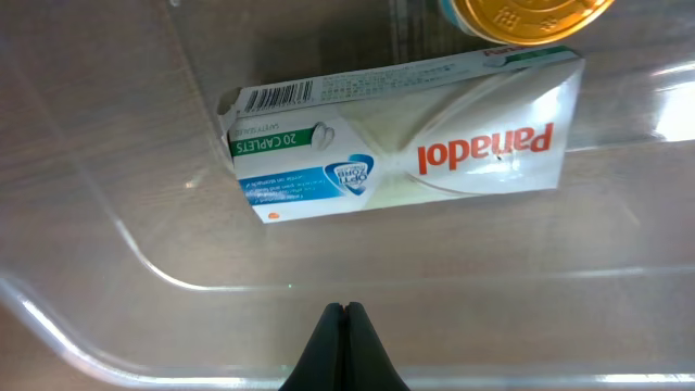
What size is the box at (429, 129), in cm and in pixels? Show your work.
True span ≈ 12.3 cm
Edges: (230, 154), (573, 112)
Apparent span = √((573 − 230)² + (154 − 112)²) = 346 px
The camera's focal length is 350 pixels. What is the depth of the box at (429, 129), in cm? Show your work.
Distance = focal length × true span / apparent span = 350 × 12.3 / 346 = 12.4 cm
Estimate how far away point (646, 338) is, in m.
0.225
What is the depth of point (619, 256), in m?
0.191
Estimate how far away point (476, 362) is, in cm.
25.4
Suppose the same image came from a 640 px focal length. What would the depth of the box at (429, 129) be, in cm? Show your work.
Distance = focal length × true span / apparent span = 640 × 12.3 / 346 = 22.8 cm
